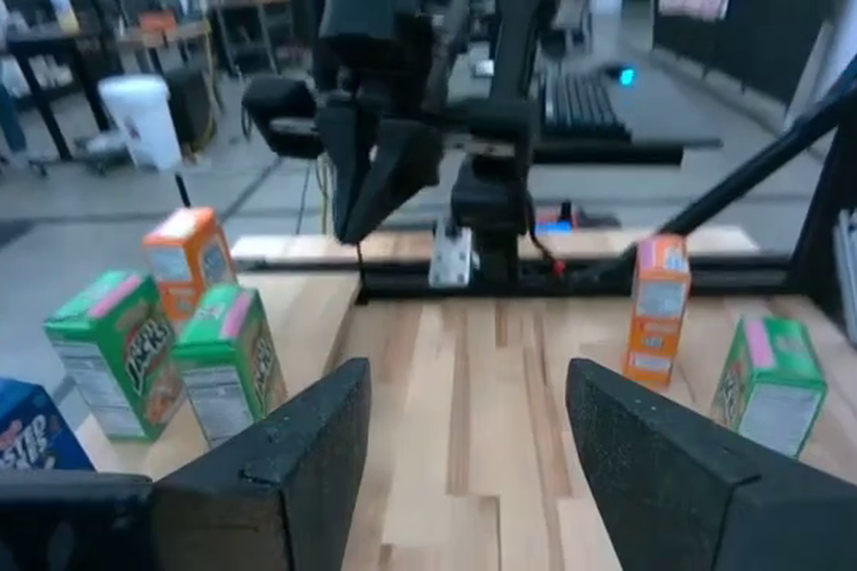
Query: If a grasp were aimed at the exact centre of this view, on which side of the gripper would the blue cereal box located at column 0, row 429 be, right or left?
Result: left
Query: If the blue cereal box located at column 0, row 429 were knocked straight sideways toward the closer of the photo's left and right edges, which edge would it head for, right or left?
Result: left
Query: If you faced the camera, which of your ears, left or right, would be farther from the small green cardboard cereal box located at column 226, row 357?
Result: left
